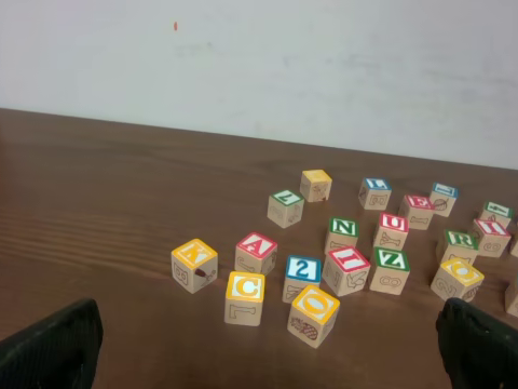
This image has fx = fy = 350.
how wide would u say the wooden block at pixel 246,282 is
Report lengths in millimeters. 28 millimeters
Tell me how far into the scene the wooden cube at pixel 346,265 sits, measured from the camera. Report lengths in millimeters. 313 millimeters
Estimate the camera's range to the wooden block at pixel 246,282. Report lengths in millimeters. 285 millimeters
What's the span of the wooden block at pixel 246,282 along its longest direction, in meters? 0.041 meters
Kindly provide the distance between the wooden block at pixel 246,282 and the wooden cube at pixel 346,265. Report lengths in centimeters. 9.3 centimeters
